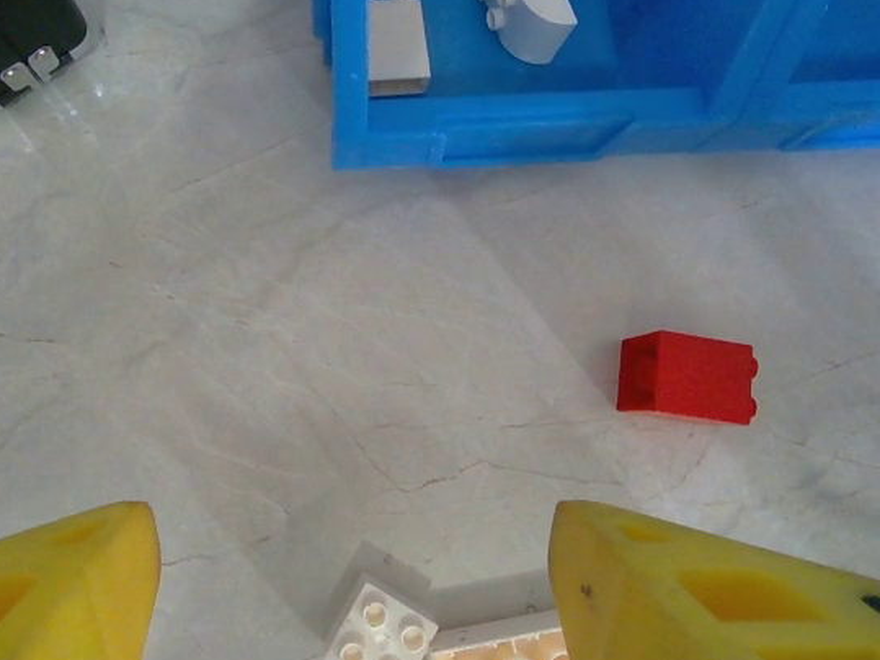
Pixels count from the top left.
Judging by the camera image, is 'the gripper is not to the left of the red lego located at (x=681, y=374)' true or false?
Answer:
false
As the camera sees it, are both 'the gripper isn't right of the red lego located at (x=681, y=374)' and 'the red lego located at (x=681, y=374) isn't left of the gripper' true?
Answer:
yes
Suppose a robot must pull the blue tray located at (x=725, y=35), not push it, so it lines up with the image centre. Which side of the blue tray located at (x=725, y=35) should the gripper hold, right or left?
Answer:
left
